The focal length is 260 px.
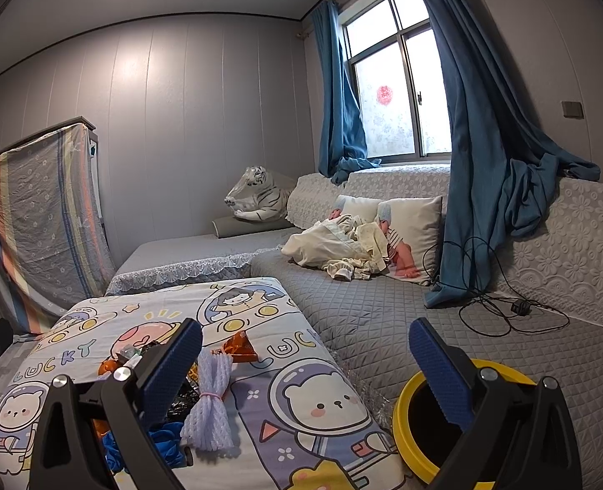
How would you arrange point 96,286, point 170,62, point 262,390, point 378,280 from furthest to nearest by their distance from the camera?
1. point 170,62
2. point 96,286
3. point 378,280
4. point 262,390

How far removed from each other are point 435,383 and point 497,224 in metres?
0.944

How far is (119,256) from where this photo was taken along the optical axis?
80.59 inches

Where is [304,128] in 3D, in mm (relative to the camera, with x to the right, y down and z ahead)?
(26, -1288, 2626)

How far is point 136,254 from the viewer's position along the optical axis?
1.760m

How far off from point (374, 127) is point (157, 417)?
7.616 feet

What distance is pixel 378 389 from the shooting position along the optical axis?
56.1 centimetres

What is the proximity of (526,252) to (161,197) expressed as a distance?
2.656 m

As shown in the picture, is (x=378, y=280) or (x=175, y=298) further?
(x=378, y=280)

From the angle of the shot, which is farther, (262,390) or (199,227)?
(199,227)

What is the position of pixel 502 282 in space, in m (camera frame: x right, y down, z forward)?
(0.763, 0.140, 0.748)

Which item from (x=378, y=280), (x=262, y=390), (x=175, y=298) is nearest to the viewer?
(x=262, y=390)

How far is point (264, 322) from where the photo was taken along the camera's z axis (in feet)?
1.697

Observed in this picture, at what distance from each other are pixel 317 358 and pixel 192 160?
232.8cm

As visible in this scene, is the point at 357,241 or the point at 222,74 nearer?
the point at 357,241

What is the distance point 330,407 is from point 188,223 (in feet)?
7.743

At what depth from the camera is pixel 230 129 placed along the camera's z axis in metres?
2.305

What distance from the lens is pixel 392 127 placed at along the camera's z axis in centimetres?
181.9

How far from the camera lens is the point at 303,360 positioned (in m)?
0.393

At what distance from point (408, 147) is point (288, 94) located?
4.969 ft

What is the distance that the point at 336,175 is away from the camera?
1910mm

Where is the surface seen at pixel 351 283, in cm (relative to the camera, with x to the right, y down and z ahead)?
(20.4, 15.6, 102.2)

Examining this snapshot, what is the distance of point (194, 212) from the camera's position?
232.1 centimetres
